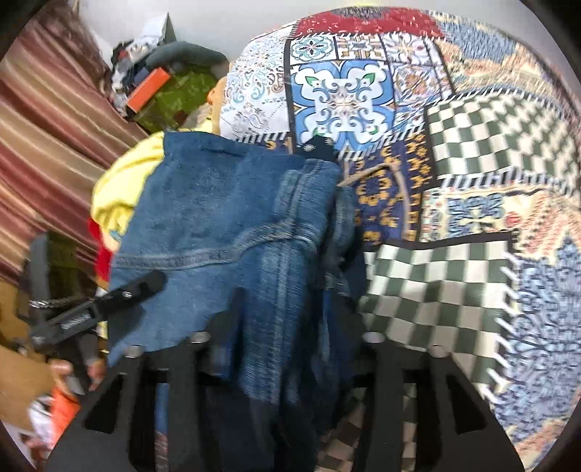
Estimate the distance that separates the point at (423,174) and the point at (243,74). [inches]

9.9 inches.

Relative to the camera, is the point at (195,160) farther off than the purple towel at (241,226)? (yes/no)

No purple towel in view.

Find the patchwork bedspread. Give the pixel, then the depth in inches.

(454,153), 4.9 inches

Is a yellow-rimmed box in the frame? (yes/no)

No.

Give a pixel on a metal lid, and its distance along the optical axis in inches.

Not visible.

Tell me the distance from the camera to the point at (429,167). [inches]

5.7 inches.

